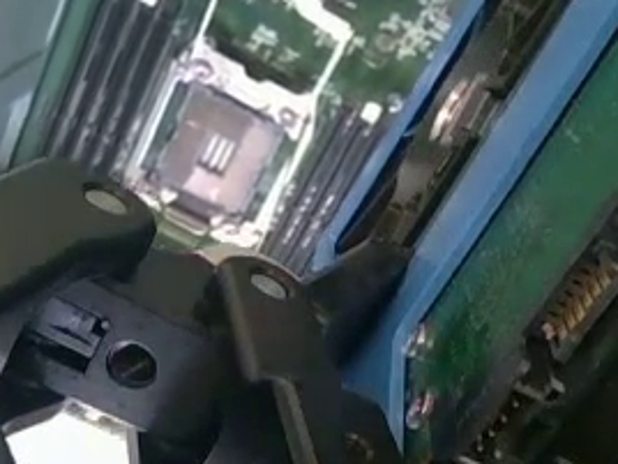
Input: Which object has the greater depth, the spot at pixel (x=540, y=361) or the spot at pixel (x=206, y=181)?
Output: the spot at pixel (x=206, y=181)
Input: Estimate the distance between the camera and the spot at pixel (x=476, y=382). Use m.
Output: Maybe 0.107 m.
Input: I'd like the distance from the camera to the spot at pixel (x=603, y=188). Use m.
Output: 0.101 m from the camera.
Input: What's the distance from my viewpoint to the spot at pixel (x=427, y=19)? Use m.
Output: The spot at pixel (x=427, y=19) sits about 0.464 m away.
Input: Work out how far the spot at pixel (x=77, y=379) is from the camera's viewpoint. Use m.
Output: Around 0.109 m.
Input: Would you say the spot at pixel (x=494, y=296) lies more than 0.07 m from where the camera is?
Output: yes
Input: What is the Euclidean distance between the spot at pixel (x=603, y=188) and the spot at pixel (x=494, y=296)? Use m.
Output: About 0.020 m apart.
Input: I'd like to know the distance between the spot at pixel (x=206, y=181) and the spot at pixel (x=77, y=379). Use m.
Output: I get 0.396 m.
